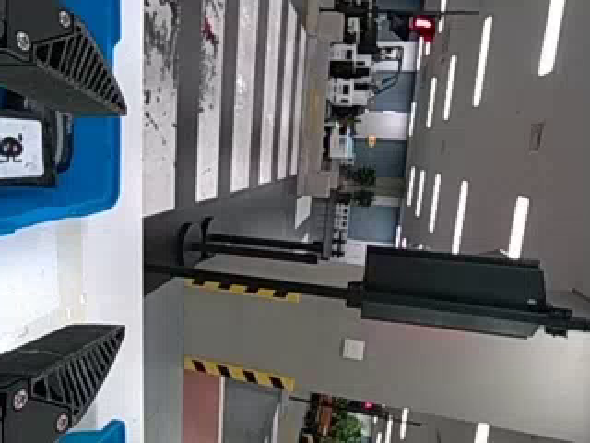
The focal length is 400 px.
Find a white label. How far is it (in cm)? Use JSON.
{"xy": [6, 137], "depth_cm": 37.4}
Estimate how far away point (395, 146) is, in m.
11.78
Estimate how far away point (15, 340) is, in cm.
46.4
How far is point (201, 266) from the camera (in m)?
2.86
